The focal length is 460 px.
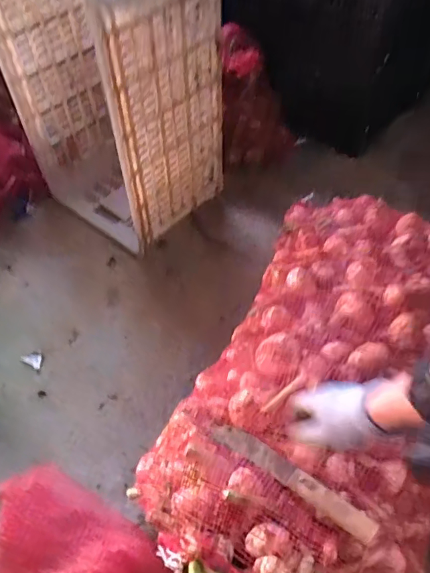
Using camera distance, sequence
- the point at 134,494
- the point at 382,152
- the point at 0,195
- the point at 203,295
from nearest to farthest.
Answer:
the point at 134,494 → the point at 203,295 → the point at 0,195 → the point at 382,152

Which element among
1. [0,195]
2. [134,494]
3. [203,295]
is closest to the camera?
[134,494]

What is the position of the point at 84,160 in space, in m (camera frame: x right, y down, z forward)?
(-0.375, -0.356, 1.332)

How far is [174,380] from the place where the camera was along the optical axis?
92.1 centimetres

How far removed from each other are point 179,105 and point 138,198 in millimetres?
209

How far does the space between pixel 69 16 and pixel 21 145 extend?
12.71 inches

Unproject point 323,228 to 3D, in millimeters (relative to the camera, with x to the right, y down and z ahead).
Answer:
(213, -112, 914)

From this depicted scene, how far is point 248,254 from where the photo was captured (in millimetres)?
1087

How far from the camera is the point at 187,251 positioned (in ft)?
3.822

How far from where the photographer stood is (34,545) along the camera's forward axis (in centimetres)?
67.7

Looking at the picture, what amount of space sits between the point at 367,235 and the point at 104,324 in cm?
58.5

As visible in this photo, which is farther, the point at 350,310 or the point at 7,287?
the point at 7,287

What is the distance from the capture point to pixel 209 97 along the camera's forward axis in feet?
3.423

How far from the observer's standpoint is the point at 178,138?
1.035 meters

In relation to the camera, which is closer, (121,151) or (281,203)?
(121,151)

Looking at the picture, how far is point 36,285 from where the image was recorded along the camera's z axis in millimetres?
1090

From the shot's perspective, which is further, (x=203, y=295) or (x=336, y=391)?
(x=203, y=295)

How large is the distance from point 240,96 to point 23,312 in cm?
81.2

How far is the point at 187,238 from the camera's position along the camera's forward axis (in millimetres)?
1172

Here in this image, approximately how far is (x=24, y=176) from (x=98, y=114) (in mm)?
286

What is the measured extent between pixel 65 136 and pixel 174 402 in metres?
0.801

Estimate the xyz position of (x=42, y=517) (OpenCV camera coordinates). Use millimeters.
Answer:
(-275, 368, 695)

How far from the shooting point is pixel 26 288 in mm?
1081
